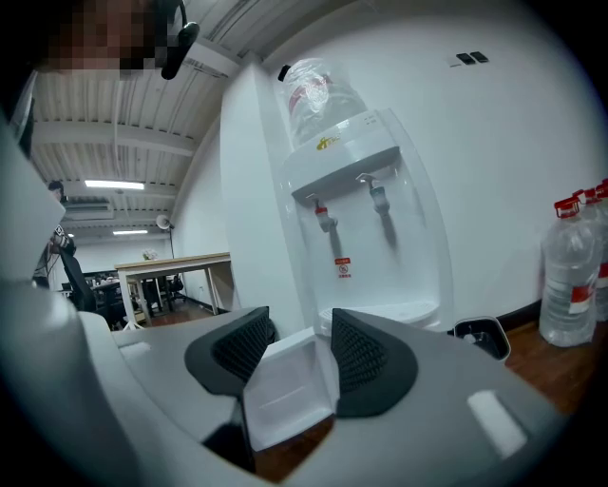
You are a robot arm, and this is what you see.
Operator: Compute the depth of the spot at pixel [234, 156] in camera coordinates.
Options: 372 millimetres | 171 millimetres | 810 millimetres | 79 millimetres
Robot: 810 millimetres
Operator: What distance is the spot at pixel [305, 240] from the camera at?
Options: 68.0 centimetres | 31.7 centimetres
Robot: 31.7 centimetres
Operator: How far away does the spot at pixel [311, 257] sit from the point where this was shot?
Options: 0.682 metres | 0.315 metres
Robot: 0.315 metres
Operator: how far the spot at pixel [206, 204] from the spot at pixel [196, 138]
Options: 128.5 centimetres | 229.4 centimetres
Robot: 128.5 centimetres
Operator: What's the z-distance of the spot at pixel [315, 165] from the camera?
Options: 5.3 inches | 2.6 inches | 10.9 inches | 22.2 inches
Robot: 10.9 inches
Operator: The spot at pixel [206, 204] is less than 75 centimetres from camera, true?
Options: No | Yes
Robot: No
